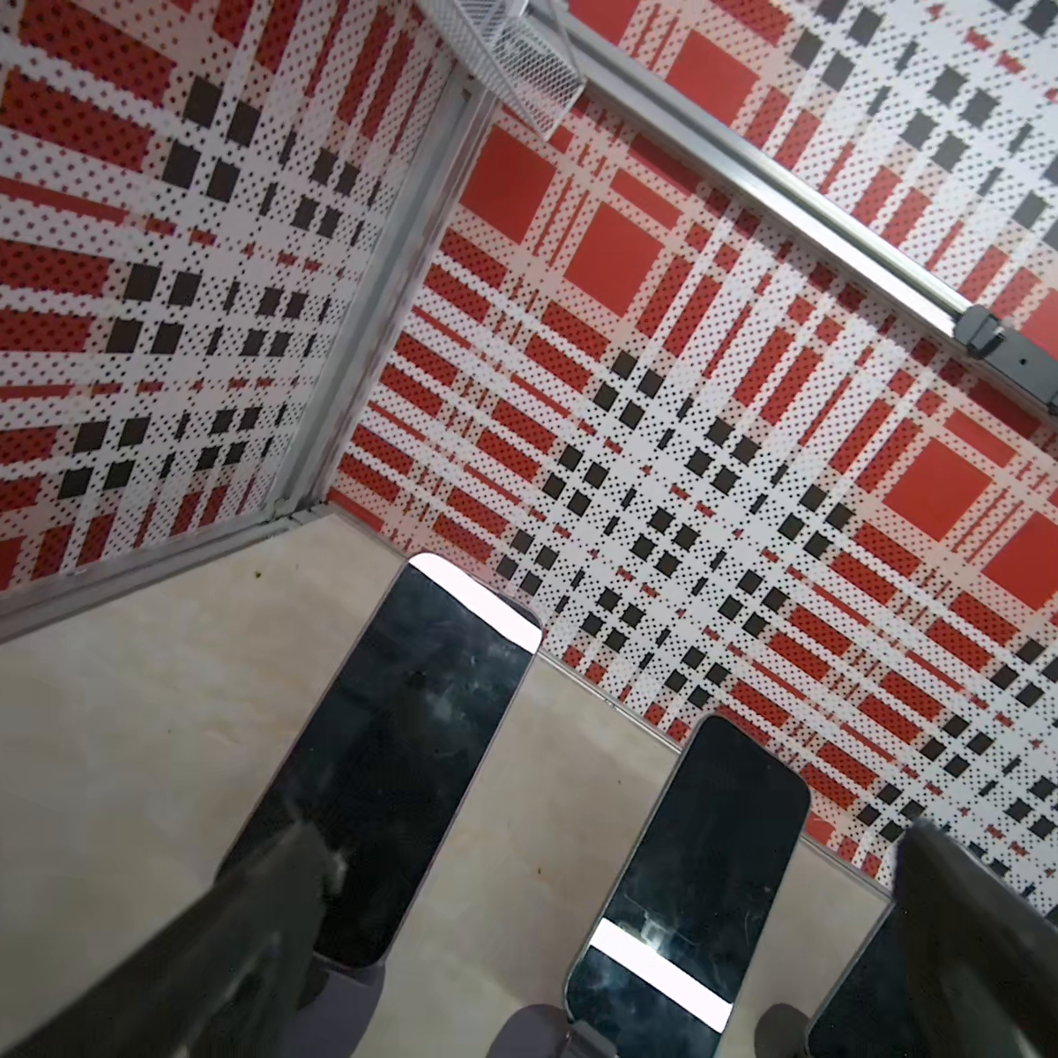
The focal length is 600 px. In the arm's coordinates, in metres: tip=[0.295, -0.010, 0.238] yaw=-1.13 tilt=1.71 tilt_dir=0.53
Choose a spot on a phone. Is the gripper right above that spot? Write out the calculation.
Phone: pixel (657, 975)
Spot straight below the gripper: below the image
Gap right in the image ≈ 0.119 m
Gap up in the image ≈ 0.126 m
Image right, in the arm's axes = (cos(yaw), sin(yaw)) = (cos(-1.13), sin(-1.13)) = (0.427, -0.904)
Image up, in the arm's axes = (-sin(yaw), cos(yaw)) = (0.904, 0.427)
Move = gap right × image right + gap up × image up = 0.119 × (0.427, -0.904) + 0.126 × (0.904, 0.427) = (0.165, -0.054) m
Goal = tip + move = (0.295, -0.010) + (0.165, -0.054) = (0.460, -0.064) m
Distance to move = √(0.165² + (-0.054)²) = 0.174 m
Lined up (within 0.02 m)? 0.174 ≥ 0.02, so no
